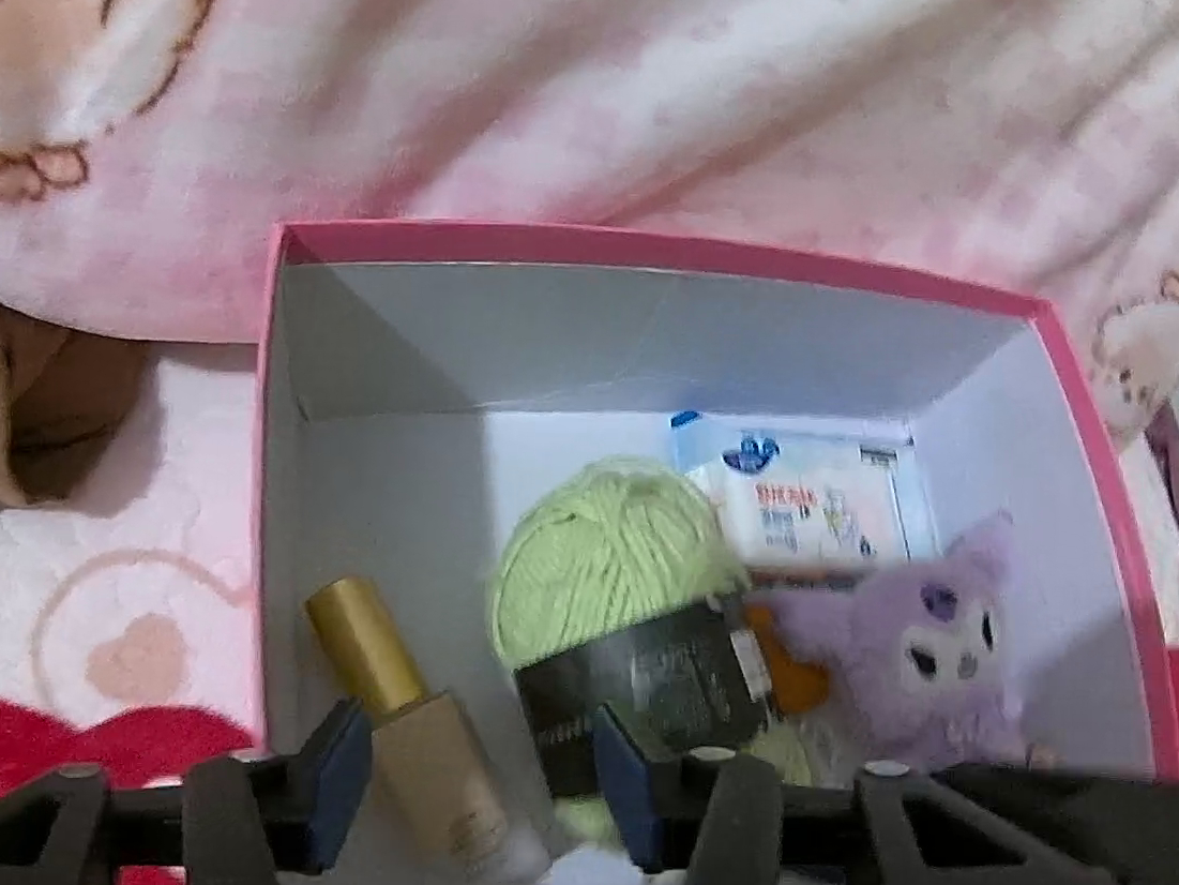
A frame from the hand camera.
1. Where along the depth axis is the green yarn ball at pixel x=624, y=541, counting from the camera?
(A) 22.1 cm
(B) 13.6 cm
(A)
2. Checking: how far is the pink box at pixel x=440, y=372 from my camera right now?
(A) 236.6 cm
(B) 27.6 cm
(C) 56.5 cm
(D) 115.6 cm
(B)
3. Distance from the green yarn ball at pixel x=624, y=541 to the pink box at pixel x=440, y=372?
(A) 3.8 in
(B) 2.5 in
(A)
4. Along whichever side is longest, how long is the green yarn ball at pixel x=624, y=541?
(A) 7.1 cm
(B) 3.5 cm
(A)
